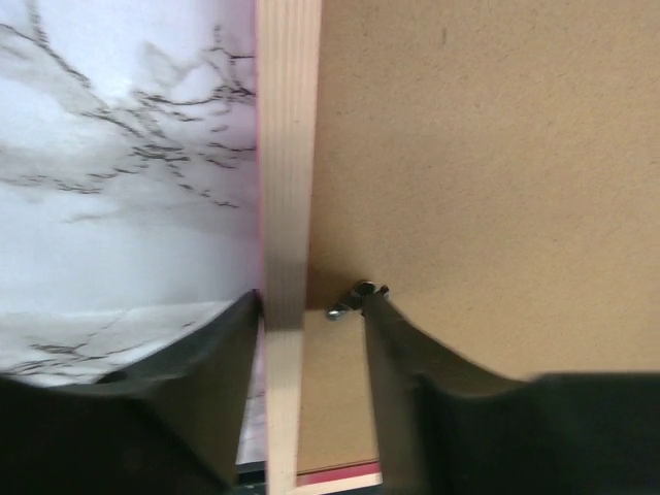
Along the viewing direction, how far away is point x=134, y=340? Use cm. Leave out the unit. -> 15.8
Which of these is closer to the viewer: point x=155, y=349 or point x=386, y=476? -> point x=386, y=476
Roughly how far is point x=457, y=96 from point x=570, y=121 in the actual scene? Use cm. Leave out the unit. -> 4.5
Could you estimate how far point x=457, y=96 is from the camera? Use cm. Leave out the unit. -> 12.3
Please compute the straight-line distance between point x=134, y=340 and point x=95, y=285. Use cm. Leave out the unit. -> 3.0
